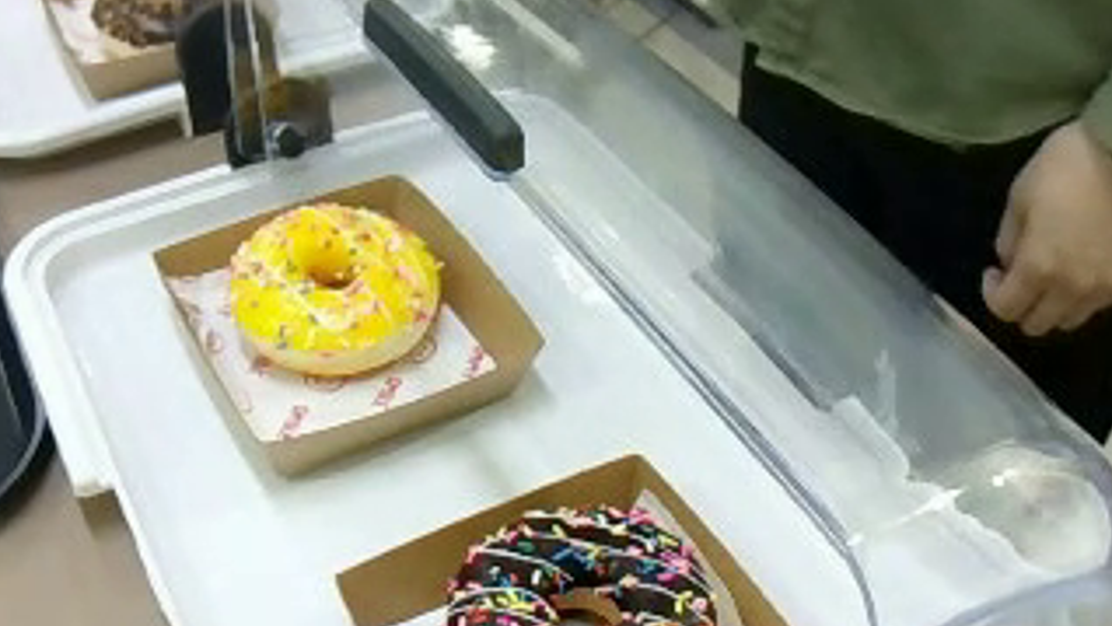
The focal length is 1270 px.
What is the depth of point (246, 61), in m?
0.62
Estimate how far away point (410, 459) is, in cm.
51.9
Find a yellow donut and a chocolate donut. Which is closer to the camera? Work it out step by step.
Yellow donut: at (333, 285), depth: about 56.9 cm
Chocolate donut: at (582, 610), depth: about 41.4 cm
Compare the depths: 41.4 < 56.9
Closer: chocolate donut
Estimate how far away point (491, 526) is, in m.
0.46
